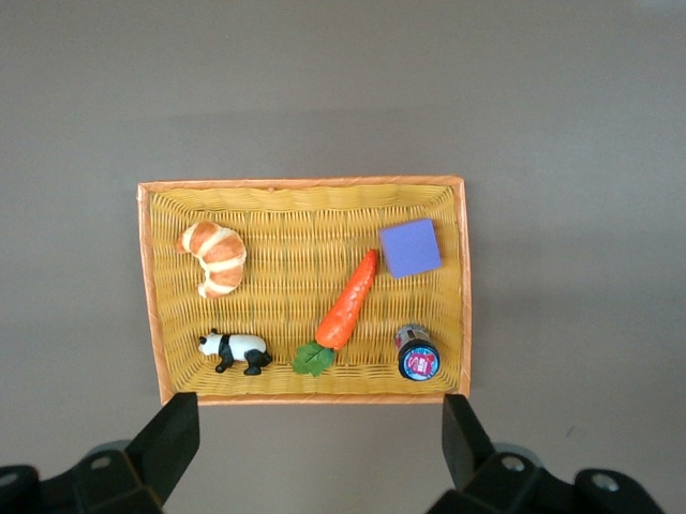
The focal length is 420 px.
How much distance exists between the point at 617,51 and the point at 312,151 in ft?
1.37

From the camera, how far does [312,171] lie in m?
0.55

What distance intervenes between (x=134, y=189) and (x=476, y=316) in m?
0.50

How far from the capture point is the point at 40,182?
55.6 centimetres

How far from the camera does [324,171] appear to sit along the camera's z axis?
0.55m

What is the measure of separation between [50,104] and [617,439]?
91.2 cm

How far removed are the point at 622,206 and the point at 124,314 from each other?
0.70 meters

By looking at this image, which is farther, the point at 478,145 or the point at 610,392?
the point at 610,392

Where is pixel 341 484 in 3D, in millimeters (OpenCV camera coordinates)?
(-7, 326, 604)

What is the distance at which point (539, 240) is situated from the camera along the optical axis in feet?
1.85

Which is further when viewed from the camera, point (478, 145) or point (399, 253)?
point (478, 145)

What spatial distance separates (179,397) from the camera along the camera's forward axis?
142 millimetres

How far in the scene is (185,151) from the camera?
21.71 inches

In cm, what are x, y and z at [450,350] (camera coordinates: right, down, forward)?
(13.4, 11.5, 53.5)

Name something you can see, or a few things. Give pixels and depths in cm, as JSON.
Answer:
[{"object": "tray", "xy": [301, 183], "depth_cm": 49.5}]

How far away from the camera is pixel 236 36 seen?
0.54m

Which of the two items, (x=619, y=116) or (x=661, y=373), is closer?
(x=619, y=116)

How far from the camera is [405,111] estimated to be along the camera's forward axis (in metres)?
0.55
